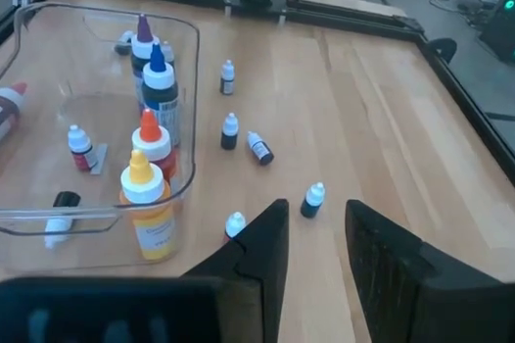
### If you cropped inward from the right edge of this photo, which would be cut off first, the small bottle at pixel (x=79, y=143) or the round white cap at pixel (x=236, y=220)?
the round white cap

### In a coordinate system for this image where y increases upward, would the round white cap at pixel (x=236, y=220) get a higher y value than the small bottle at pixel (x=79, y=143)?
no

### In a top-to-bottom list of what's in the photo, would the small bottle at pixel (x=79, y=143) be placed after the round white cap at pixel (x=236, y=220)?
no

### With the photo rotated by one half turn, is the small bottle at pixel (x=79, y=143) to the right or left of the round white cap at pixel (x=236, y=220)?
right

